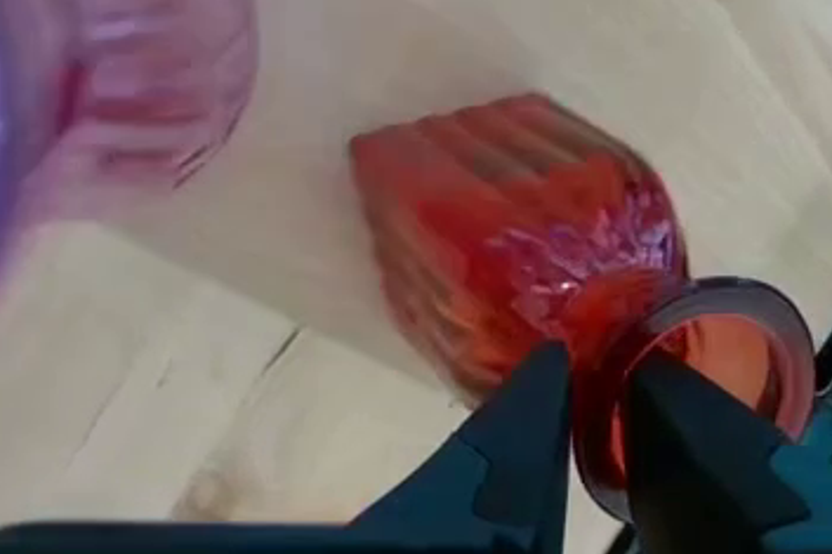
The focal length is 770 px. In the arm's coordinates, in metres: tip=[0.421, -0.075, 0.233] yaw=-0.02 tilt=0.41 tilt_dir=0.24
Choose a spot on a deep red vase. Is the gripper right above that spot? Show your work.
Deep red vase: pixel (524, 241)
Going straight down, the gripper lands at: (411, 225)
Error right in the image ≈ -0.002 m
Error up in the image ≈ 0.014 m (measured in the arm's xy plane; from this camera angle, the point appears below the landing spot)
Image right, in the arm's axes = (cos(yaw), sin(yaw)) = (cos(-0.02), sin(-0.02)) = (1.000, -0.020)
Image up, in the arm's axes = (-sin(yaw), cos(yaw)) = (0.020, 1.000)
Move = error right × image right + error up × image up = -0.002 × (1.000, -0.020) + 0.014 × (0.020, 1.000) = (-0.002, 0.014) m
New position = tip + move = (0.421, -0.075) + (-0.002, 0.014) = (0.419, -0.061) m
Length of the move = √((-0.002)² + 0.014²) = 0.014 m
Lined up (within 0.02 m)? 0.014 < 0.02, so yes
